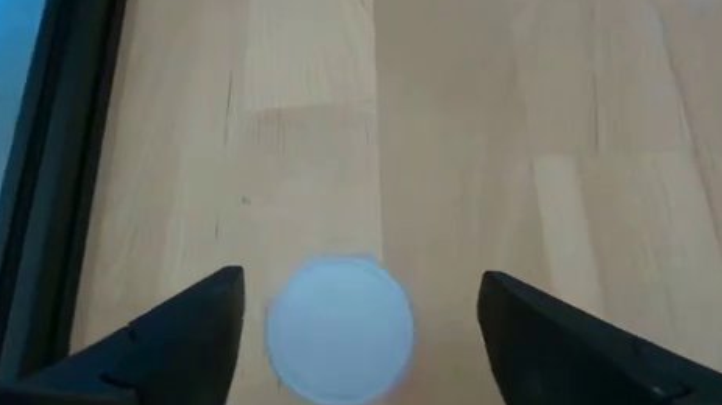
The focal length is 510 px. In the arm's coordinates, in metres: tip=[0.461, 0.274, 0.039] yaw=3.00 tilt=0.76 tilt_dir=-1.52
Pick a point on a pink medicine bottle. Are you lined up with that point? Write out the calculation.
Pink medicine bottle: at (339, 332)
Where the gripper would land if lowered vertically: (364, 294)
Gap right in the image ~ -0.002 m
Gap up in the image ~ -0.011 m
Image right, in the arm's axes = (cos(yaw), sin(yaw)) = (cos(3.00), sin(3.00)) = (-0.990, 0.141)
Image up, in the arm's axes = (-sin(yaw), cos(yaw)) = (-0.141, -0.990)
Move = gap right * image right + gap up * image up = -0.002 * (-0.990, 0.141) + (-0.011) * (-0.141, -0.990) = (0.004, 0.011) m
New position = tip + move = (0.461, 0.274) + (0.004, 0.011) = (0.465, 0.285) m
Length of the move = sqrt(0.004**2 + 0.011**2) = 0.012 m
Lined up (within 0.02 m)? 0.012 < 0.02, so yes
